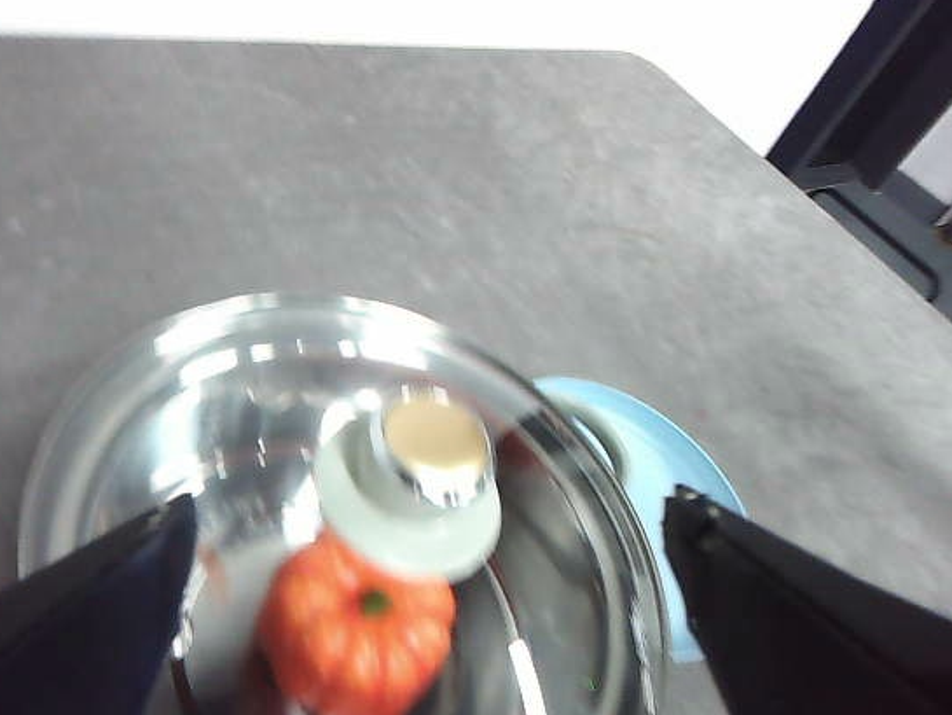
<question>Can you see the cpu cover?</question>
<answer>no</answer>
<question>Where in the image can you see the orange-red pumpkin?</question>
<answer>(353,642)</answer>
